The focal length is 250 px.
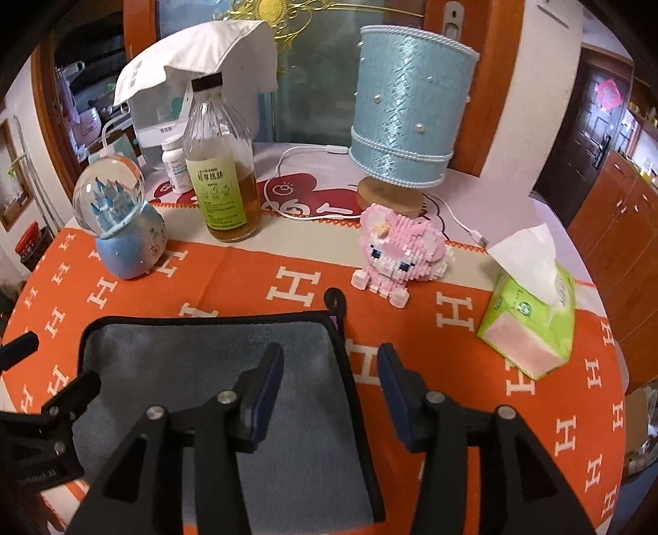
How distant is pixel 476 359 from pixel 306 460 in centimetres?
18.3

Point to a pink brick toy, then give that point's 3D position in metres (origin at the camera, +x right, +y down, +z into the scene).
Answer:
[397, 257], at (0.059, -0.023, 0.215)

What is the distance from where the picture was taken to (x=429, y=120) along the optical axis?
0.205 meters

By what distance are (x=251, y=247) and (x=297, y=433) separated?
0.211 meters

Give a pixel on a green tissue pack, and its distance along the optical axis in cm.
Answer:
(531, 321), 17.3 cm

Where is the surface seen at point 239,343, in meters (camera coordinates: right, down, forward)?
(-0.079, 0.052, 0.205)

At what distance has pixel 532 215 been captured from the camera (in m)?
0.393

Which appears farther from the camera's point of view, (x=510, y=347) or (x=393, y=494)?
(x=510, y=347)

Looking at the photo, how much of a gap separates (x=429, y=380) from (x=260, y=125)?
1.908ft

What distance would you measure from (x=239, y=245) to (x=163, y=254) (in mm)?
110

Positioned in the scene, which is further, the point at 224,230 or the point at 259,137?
the point at 259,137

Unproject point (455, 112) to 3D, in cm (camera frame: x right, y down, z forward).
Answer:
(13.6, -18.4, 20.1)

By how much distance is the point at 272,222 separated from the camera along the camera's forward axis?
1.043 feet

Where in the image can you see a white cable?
(460,222)

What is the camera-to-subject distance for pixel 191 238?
295 mm

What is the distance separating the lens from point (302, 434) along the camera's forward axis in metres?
0.161

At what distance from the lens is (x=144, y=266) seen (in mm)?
244

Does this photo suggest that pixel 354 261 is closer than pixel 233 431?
No

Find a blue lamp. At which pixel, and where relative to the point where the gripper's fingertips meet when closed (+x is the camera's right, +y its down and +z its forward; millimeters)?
(404,119), offset (76, -205, 82)

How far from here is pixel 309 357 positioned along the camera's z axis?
19.8cm

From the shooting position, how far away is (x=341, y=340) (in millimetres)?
202
